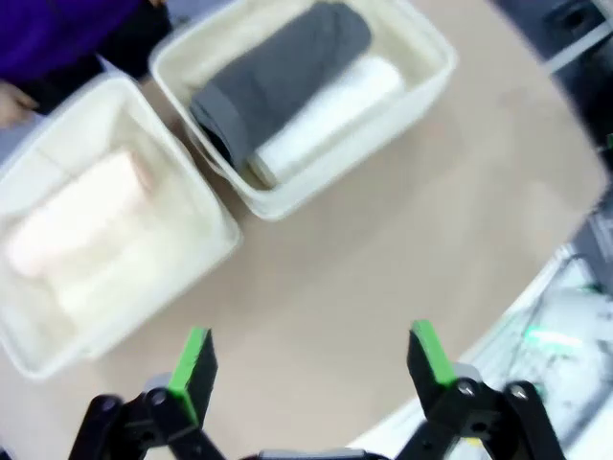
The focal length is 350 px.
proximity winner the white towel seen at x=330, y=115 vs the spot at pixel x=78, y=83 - the white towel seen at x=330, y=115
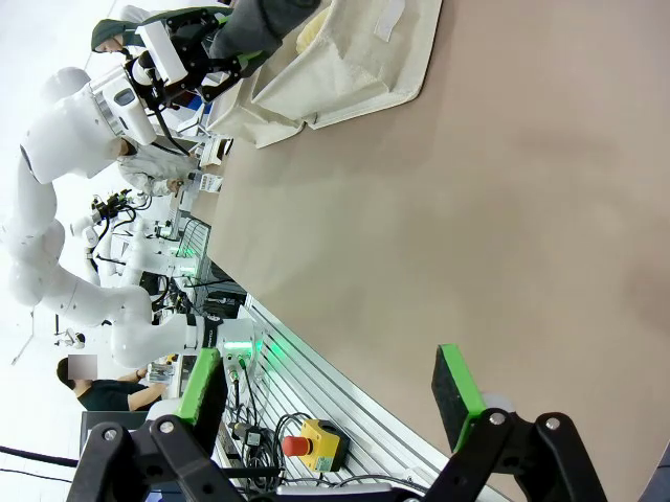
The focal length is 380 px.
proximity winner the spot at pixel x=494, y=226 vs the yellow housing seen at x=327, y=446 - the spot at pixel x=494, y=226
